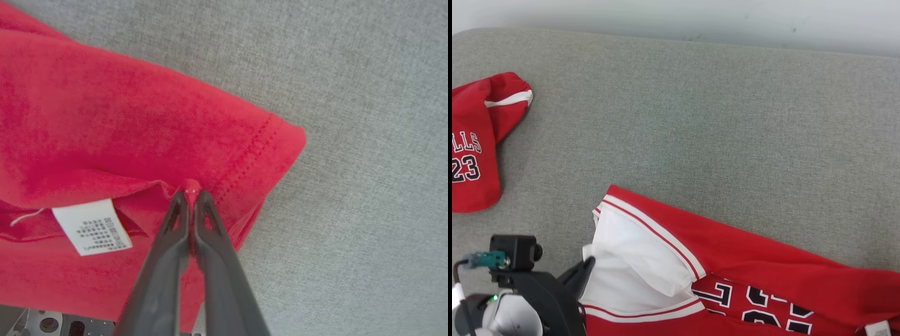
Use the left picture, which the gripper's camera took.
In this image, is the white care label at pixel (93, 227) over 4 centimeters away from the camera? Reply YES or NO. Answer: YES
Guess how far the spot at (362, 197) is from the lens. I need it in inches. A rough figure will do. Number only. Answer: 6
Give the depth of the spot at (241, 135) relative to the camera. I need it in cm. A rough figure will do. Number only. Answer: 11
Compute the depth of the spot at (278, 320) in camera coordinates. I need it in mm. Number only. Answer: 171
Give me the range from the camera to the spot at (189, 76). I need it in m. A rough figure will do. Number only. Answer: 0.10
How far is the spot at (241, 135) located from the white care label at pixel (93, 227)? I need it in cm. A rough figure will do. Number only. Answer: 7
